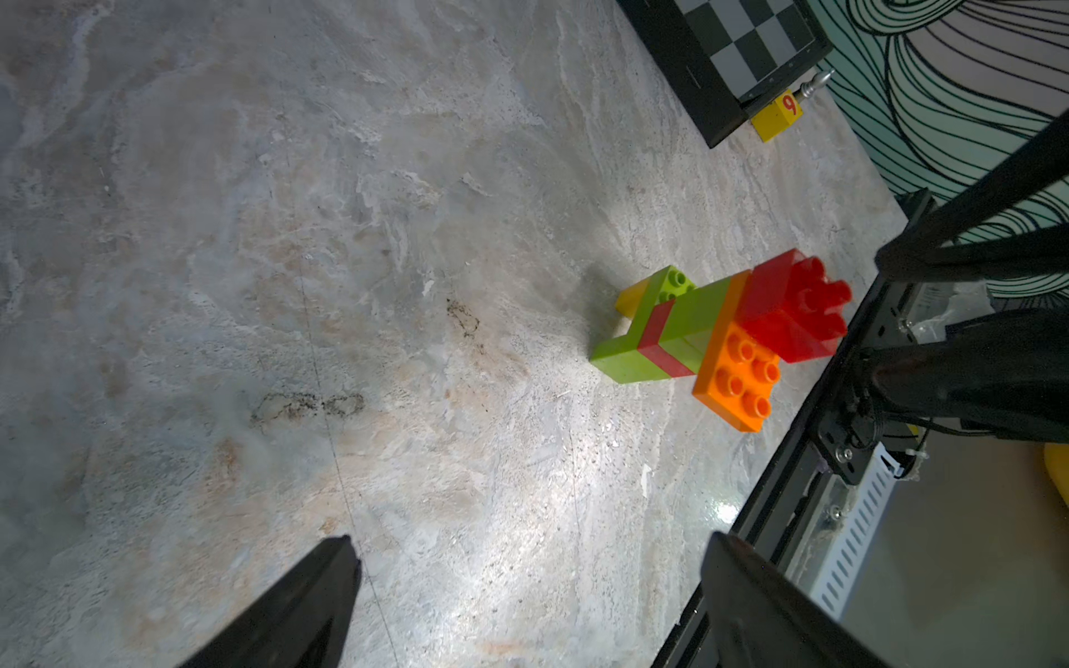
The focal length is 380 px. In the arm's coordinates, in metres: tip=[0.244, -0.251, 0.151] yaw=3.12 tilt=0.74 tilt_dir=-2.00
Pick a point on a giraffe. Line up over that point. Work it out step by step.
Giraffe: pixel (722, 336)
Spot straight below the gripper: (447, 474)
Gap right in the image ~ 0.116 m
Gap up in the image ~ 0.068 m
Image right, in the arm's axes = (cos(yaw), sin(yaw)) = (cos(3.12), sin(3.12)) = (-1.000, 0.022)
Image up, in the arm's axes = (-sin(yaw), cos(yaw)) = (-0.022, -1.000)
Move = gap right * image right + gap up * image up = 0.116 * (-1.000, 0.022) + 0.068 * (-0.022, -1.000) = (-0.117, -0.065) m
Goal = tip + move = (0.244, -0.251) + (-0.117, -0.065) = (0.127, -0.316) m
Distance to move = sqrt((-0.117)**2 + (-0.065)**2) = 0.134 m
Lined up before the move (within 0.02 m)? 0.134 >= 0.02, so no
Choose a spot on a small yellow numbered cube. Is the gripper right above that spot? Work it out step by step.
Small yellow numbered cube: pixel (778, 116)
Spot straight below the gripper: (447, 474)
Gap right in the image ~ 0.309 m
Gap up in the image ~ 0.304 m
Image right, in the arm's axes = (cos(yaw), sin(yaw)) = (cos(3.12), sin(3.12)) = (-1.000, 0.022)
Image up, in the arm's axes = (-sin(yaw), cos(yaw)) = (-0.022, -1.000)
Move = gap right * image right + gap up * image up = 0.309 * (-1.000, 0.022) + 0.304 * (-0.022, -1.000) = (-0.316, -0.297) m
Goal = tip + move = (0.244, -0.251) + (-0.316, -0.297) = (-0.072, -0.548) m
Distance to move = sqrt((-0.316)**2 + (-0.297)**2) = 0.434 m
Lined up (within 0.02 m)? 0.434 >= 0.02, so no
